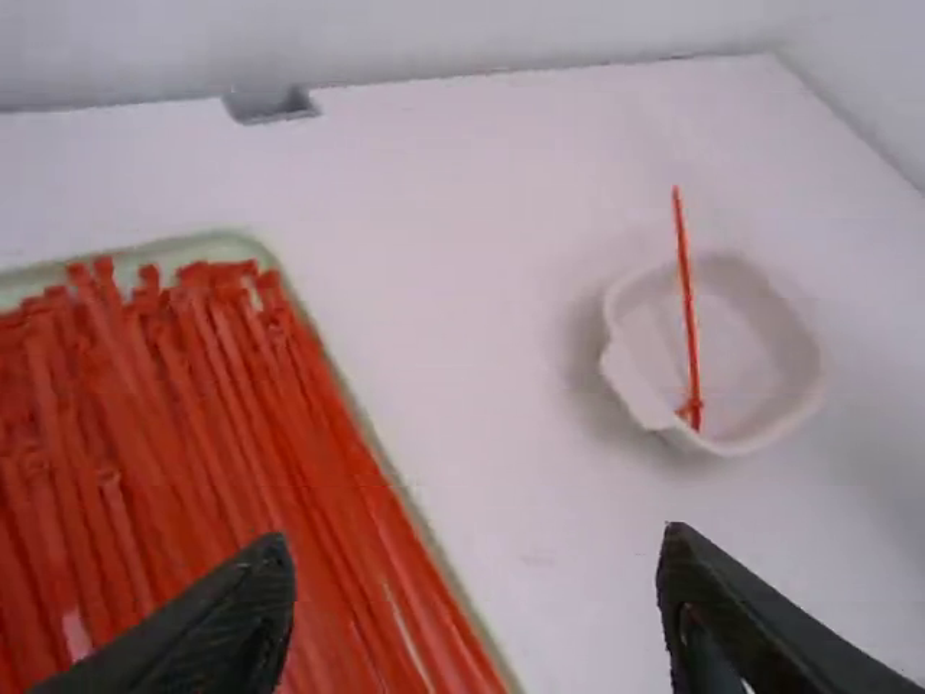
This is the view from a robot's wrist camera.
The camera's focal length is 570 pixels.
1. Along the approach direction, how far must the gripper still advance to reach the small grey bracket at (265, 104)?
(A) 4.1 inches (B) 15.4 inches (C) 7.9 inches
B
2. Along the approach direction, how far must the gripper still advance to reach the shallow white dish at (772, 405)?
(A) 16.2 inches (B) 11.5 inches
B
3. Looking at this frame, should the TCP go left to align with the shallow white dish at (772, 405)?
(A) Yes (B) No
B
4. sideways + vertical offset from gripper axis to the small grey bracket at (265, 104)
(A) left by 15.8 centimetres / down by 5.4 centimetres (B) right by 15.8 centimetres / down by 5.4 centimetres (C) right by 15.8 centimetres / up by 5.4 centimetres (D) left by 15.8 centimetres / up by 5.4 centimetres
D
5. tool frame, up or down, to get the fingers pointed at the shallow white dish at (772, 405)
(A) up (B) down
B
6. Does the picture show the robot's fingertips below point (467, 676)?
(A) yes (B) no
B
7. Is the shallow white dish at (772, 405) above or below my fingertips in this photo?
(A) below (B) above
B
